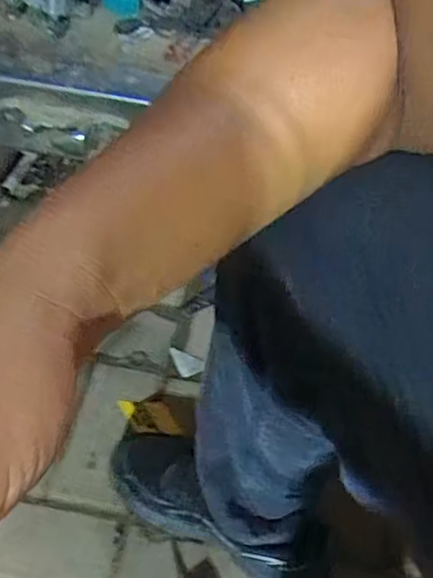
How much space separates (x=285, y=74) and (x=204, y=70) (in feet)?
0.11

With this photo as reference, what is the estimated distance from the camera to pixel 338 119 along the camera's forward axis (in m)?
0.25

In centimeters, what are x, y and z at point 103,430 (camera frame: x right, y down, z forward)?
(-14.0, 17.7, 74.1)

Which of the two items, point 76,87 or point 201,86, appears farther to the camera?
point 76,87

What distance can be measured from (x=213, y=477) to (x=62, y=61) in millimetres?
476

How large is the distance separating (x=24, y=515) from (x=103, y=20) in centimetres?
58.4

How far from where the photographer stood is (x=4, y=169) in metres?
0.95

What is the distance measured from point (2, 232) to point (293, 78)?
2.526 ft

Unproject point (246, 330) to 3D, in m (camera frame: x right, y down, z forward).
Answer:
(0.019, 0.026, 0.365)

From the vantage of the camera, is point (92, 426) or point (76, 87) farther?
point (92, 426)

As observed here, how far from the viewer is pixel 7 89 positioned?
0.68m

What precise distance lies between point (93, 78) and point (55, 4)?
0.389 feet

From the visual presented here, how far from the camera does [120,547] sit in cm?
65.6

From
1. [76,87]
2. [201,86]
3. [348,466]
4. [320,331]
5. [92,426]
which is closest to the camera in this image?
[201,86]

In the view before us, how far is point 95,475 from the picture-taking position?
2.319 ft

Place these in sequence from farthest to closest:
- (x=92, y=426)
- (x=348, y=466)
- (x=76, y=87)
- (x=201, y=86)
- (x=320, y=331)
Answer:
(x=92, y=426) → (x=76, y=87) → (x=348, y=466) → (x=320, y=331) → (x=201, y=86)

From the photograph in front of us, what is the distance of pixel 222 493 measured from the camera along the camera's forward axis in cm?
56.0

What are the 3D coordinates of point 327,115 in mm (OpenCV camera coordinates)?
(45, -70, 247)

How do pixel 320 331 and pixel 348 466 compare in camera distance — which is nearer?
pixel 320 331

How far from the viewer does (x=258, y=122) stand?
0.771 feet

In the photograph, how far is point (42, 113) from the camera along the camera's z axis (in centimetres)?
69.8

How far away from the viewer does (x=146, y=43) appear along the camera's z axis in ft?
2.34

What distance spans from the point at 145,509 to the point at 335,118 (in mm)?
526
